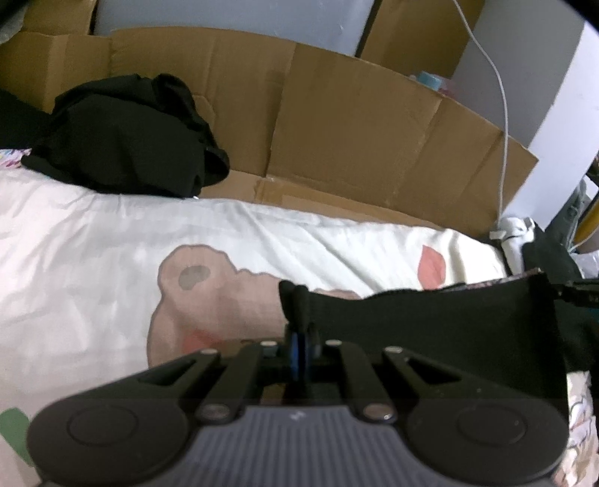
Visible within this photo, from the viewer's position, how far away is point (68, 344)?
0.17m

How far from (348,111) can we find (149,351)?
369 mm

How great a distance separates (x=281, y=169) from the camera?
16.26 inches

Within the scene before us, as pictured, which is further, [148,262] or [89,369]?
[148,262]

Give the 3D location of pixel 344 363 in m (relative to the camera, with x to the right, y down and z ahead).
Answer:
(0.016, 0.032, 0.087)

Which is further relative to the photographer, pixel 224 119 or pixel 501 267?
pixel 501 267

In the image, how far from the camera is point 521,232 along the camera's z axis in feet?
1.33

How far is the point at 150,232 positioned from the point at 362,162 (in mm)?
311

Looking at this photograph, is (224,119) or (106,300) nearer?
(106,300)

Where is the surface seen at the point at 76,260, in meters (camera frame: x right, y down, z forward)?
(-0.217, -0.005, 0.212)

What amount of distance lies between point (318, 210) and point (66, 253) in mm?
335

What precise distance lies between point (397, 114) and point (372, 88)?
2.06 inches

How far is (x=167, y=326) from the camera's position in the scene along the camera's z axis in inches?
8.17

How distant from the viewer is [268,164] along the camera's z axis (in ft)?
1.35

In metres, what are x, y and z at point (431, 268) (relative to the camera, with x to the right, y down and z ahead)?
(0.185, 0.004, 0.348)

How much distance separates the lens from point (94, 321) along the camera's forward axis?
0.19 m

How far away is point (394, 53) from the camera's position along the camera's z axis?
491mm

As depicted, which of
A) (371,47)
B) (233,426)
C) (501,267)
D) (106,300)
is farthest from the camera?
(371,47)

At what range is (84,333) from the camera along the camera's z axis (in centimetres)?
17.7

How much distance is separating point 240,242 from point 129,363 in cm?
16.2

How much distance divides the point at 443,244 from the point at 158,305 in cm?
38.6

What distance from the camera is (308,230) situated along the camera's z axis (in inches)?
12.76

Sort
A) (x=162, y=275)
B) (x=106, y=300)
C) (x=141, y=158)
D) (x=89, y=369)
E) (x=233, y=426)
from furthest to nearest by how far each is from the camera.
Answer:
(x=141, y=158), (x=162, y=275), (x=106, y=300), (x=89, y=369), (x=233, y=426)
